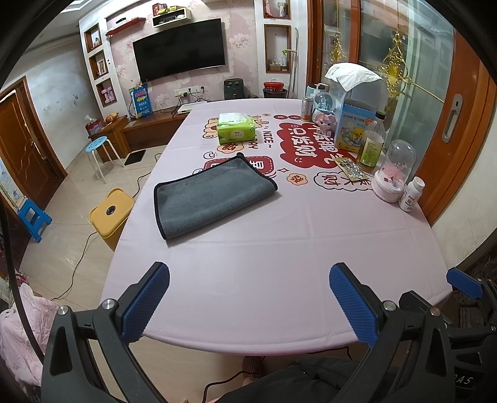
Looking at the green tissue pack, how wide is it (inches)?
Answer: Roughly 5.3 in.
I need to know which is nearer the camera, the pink table or the yellow stool.
Answer: The pink table.
Tell me the distance from the viewpoint to the green tissue pack. Use inches.
Answer: Roughly 24.4 in.
